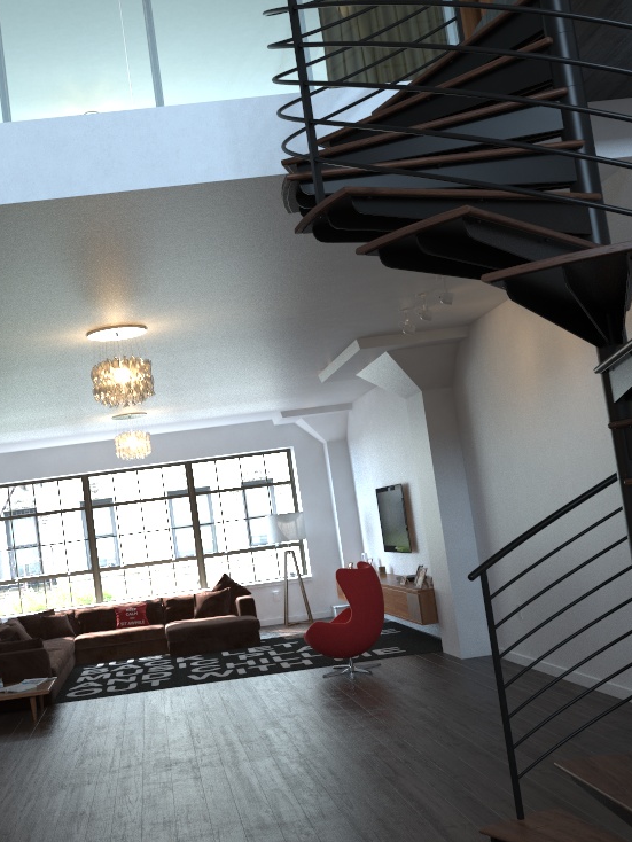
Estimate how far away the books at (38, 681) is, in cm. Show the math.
Edges: (20, 682), (55, 679)
True span: about 33.1 cm
Apparent span = sqrt((55 - 20)^2 + (682 - 679)^2) = 35 px
Focal length: about 1020 px
Distance = focal length * true span / apparent span = 1020 * 33.1 / 35 = 964.6 cm
